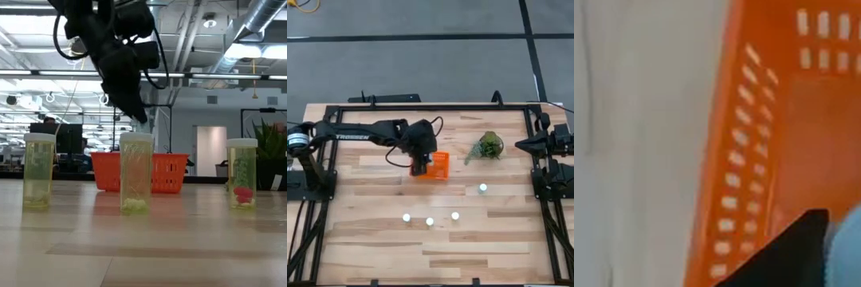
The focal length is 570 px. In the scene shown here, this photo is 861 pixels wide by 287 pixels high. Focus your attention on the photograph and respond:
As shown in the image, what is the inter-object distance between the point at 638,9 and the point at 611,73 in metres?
0.03

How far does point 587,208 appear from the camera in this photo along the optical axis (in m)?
0.24

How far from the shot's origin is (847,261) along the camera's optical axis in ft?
0.29

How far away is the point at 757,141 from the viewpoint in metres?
0.20

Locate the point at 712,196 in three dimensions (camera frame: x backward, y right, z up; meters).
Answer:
(-0.173, -0.001, -0.015)

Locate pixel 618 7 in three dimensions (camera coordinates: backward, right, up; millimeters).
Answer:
(-249, -39, 56)

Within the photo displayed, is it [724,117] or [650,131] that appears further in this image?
[650,131]

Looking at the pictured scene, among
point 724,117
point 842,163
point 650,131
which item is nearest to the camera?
point 724,117

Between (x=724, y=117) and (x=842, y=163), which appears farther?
(x=842, y=163)

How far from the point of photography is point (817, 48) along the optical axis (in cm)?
20.2

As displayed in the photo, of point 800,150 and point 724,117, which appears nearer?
point 724,117

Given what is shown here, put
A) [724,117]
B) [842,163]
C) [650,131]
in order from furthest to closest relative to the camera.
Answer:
[650,131], [842,163], [724,117]

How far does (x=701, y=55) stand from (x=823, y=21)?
6.5 cm

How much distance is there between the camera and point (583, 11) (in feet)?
0.83

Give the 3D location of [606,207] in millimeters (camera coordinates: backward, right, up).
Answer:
(-236, -41, -24)

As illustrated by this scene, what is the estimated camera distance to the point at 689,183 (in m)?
0.23

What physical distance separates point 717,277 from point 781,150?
6.2cm

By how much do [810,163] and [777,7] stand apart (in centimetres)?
6.6

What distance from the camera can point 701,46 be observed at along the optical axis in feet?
0.78

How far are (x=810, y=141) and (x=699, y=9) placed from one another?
7.2cm

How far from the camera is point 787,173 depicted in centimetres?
22.1

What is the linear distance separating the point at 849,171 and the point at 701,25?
8.5 cm

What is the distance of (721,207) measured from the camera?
0.18m
